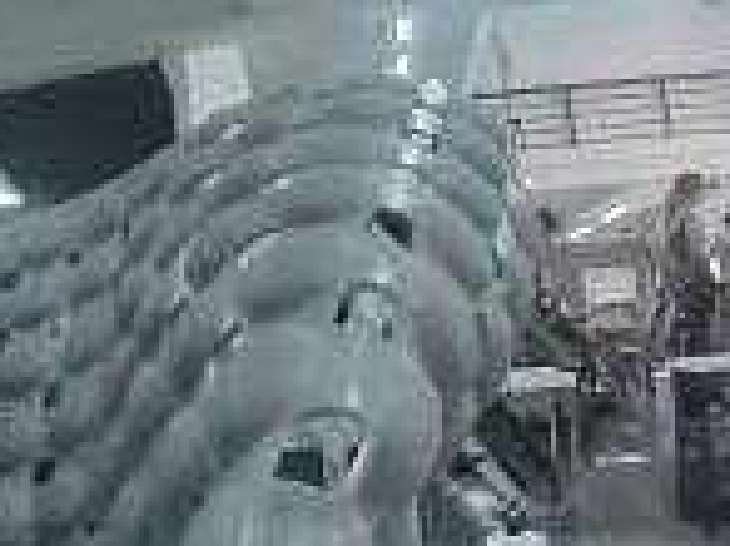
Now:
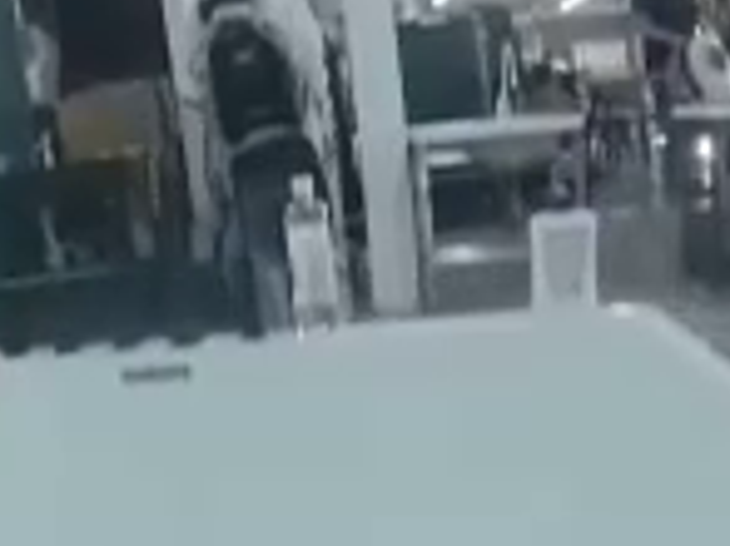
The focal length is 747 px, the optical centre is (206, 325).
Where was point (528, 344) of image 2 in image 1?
out of view
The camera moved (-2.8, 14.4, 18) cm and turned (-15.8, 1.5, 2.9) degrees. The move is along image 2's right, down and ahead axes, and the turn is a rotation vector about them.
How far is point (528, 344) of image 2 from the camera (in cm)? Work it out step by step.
Match in image 1: out of view, so can't triangulate
Estimated depth ≈ 93.0 cm
